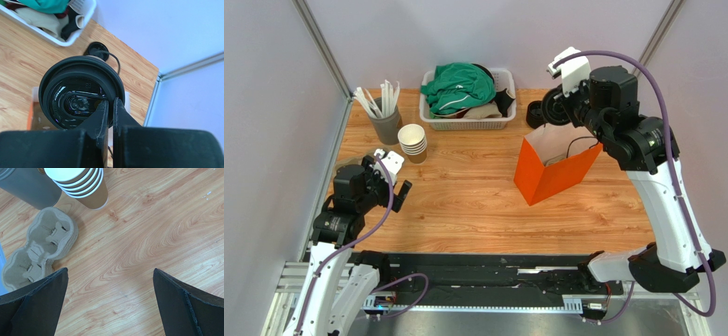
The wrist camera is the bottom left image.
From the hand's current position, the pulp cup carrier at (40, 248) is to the left.
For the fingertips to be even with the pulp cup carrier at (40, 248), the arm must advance 13.6 centimetres.
